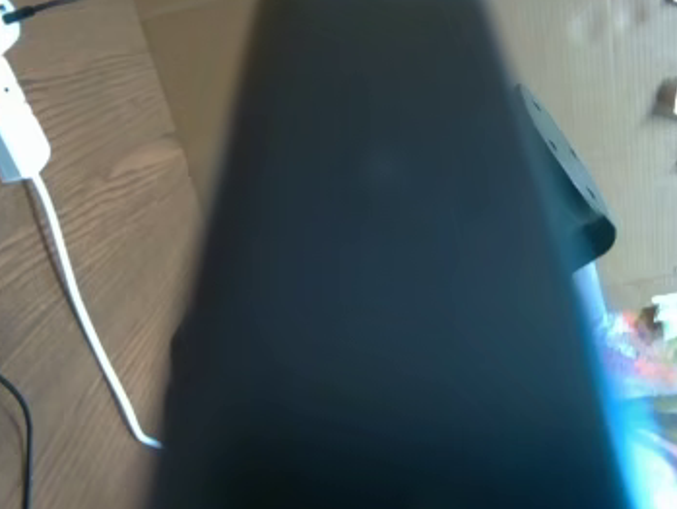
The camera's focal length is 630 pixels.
- Guess how far the spot at <177, 12> is from the lens.
- Looks like 0.891 m.
- 1 m: is the spot at <109, 154> farther than that from the camera? True or false?
- False
- In this picture, how far from the camera is the spot at <641, 101>?
- 0.885 m, roughly.
- Checking: how far is the spot at <121, 274> from my camera right now?
- Somewhere near 0.707 m.
